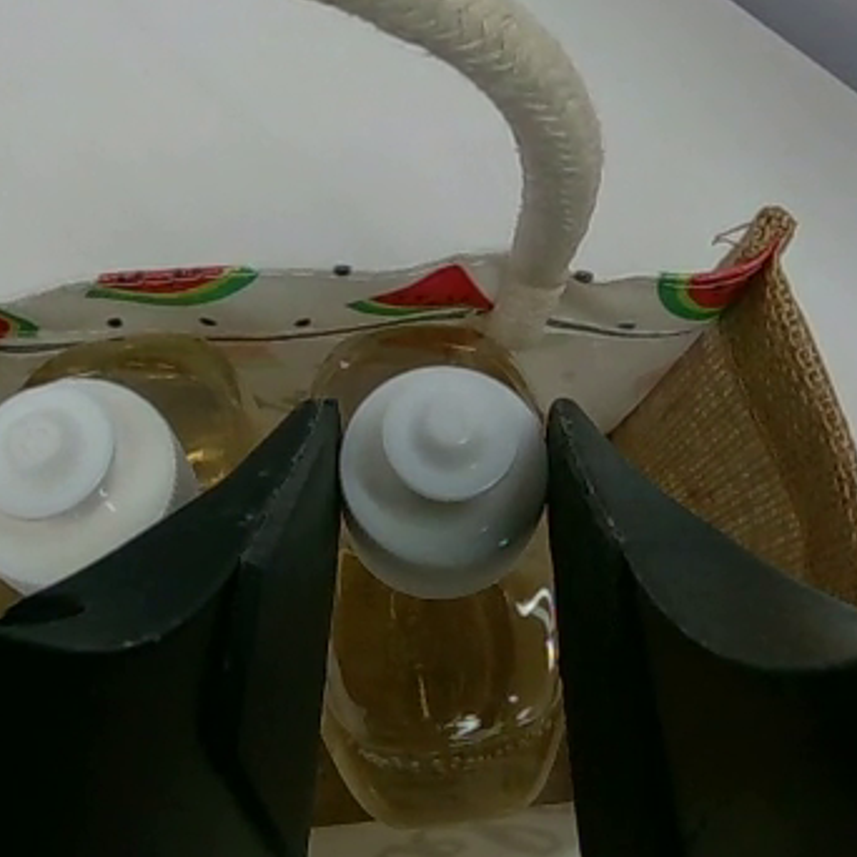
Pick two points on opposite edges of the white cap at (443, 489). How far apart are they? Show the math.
Actual size ~ 3.3 cm
Endpoints: (443, 367), (443, 597)
Apparent size = 597 - 367 = 230 px
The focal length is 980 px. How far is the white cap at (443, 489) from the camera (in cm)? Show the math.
Depth = focal length * actual size / apparent size = 980 * 3.3 / 230 = 14.1 cm
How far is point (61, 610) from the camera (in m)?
0.07
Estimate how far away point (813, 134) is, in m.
0.40
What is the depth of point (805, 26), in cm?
45.2
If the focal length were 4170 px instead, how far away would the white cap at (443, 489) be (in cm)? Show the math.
Depth = focal length * actual size / apparent size = 4170 * 3.3 / 230 = 59.8 cm
